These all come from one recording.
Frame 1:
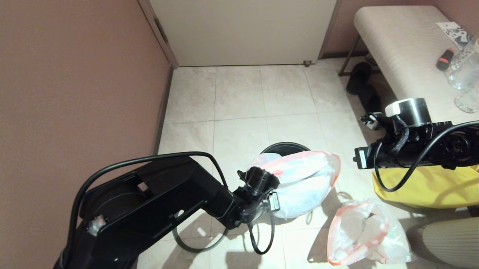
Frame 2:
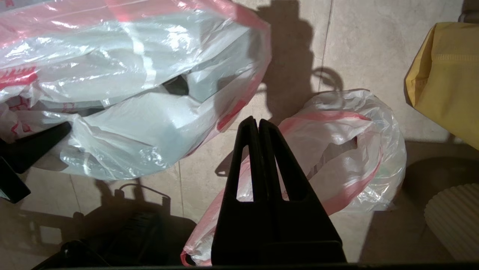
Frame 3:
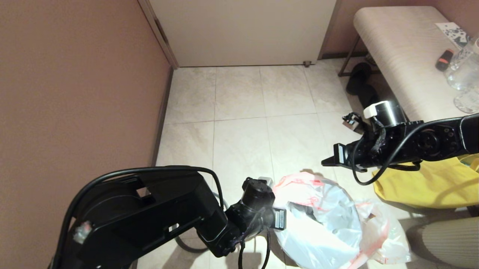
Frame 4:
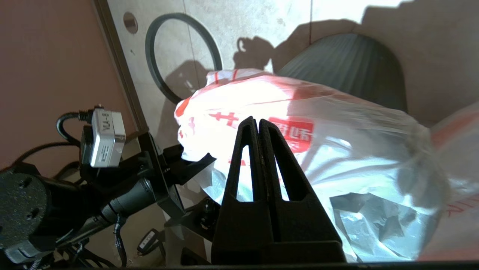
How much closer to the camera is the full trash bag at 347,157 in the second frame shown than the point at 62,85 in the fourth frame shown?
10.9 inches.

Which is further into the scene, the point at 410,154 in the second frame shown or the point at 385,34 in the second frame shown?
The point at 410,154 in the second frame shown.

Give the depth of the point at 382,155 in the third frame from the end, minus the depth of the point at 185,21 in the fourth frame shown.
-7.8 inches.

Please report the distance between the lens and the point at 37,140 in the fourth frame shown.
26.0 inches.

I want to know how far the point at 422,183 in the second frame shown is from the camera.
19.3 inches.

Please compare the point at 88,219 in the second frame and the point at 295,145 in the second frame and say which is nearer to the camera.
The point at 295,145 in the second frame.

